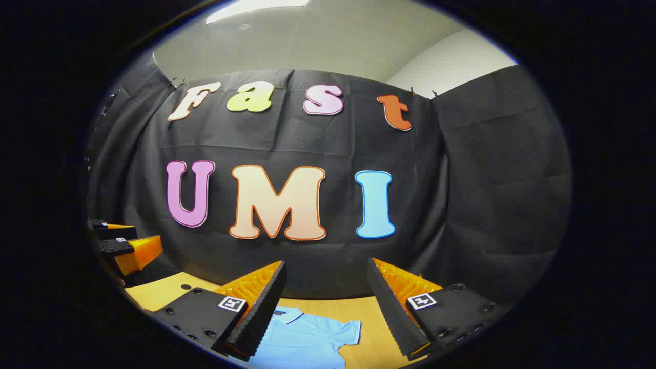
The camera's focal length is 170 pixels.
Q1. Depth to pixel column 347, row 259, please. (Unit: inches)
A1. 22.2

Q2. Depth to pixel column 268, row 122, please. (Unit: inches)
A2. 25.7

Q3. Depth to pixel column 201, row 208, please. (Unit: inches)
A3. 17.9

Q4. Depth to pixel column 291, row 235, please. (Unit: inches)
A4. 21.2

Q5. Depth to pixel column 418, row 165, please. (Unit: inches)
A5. 29.5

